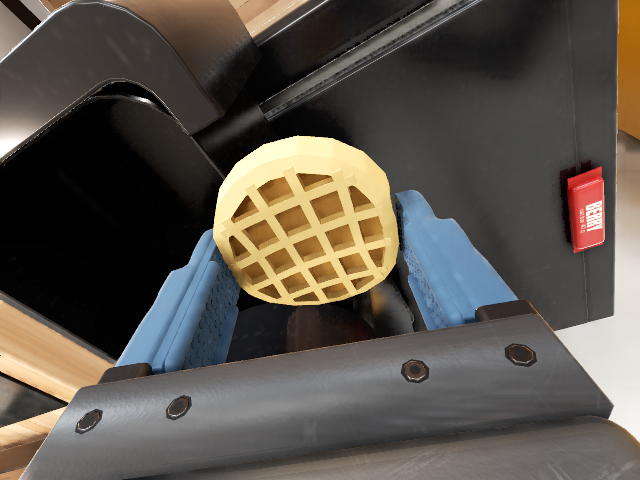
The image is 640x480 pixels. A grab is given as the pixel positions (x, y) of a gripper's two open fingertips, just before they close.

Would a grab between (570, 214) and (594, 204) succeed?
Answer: No

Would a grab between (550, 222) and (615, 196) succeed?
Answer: Yes

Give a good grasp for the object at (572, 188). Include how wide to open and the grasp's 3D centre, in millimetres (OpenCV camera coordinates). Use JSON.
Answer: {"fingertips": [[557, 220], [607, 203]], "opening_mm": 52, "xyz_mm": [307, -33, 395]}

